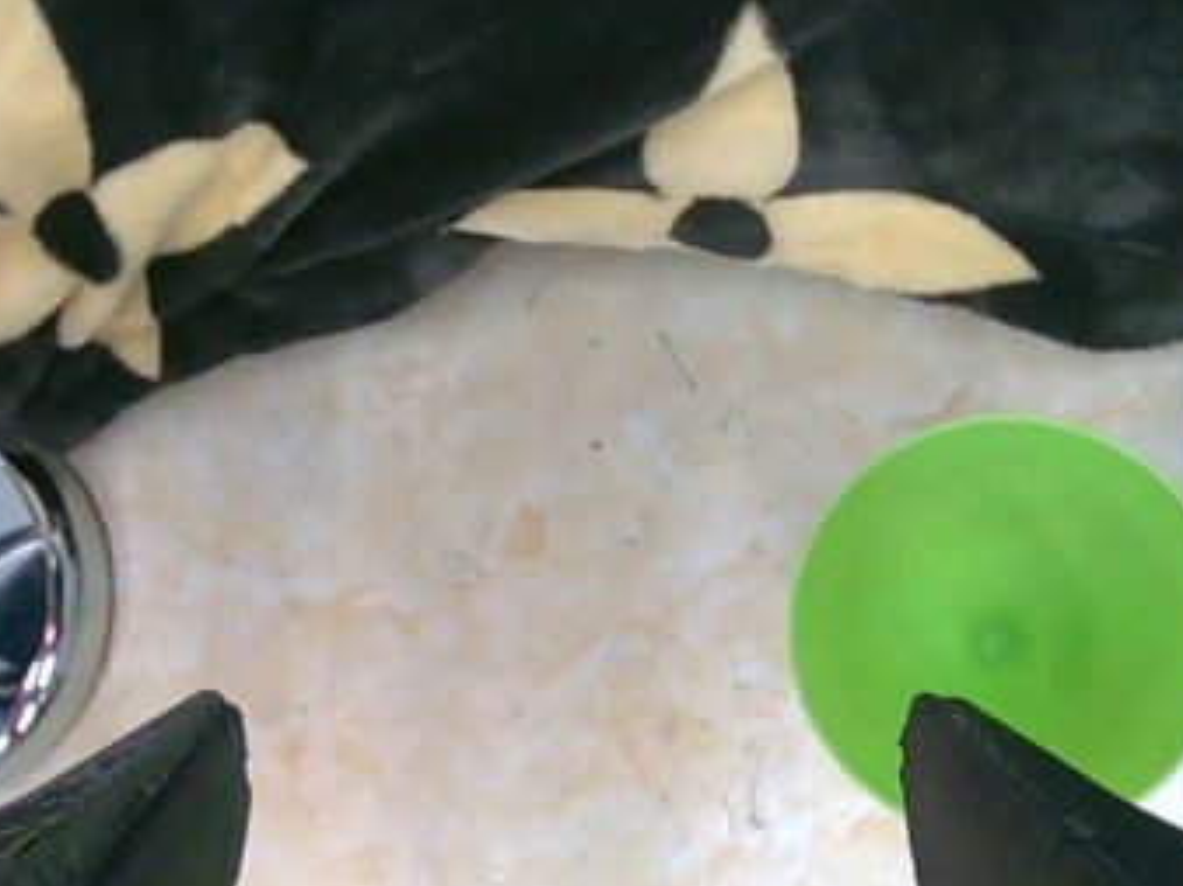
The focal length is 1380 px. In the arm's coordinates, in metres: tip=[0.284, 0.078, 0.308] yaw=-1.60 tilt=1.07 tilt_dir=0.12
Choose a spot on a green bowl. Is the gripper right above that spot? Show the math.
Green bowl: pixel (1009, 565)
Where the gripper would land: (834, 755)
Offset right in the image: about 0.050 m
Offset up in the image: about 0.034 m
Image right, in the arm's axes = (cos(yaw), sin(yaw)) = (cos(-1.60), sin(-1.60)) = (-0.029, -1.000)
Image up, in the arm's axes = (-sin(yaw), cos(yaw)) = (1.000, -0.029)
Move = offset right * image right + offset up * image up = 0.050 * (-0.029, -1.000) + 0.034 * (1.000, -0.029) = (0.033, -0.051) m
New position = tip + move = (0.284, 0.078) + (0.033, -0.051) = (0.317, 0.027) m
Distance to move = sqrt(0.033^2 + (-0.051)^2) = 0.061 m
Lined up (within 0.02 m)? 0.061 >= 0.02, so no
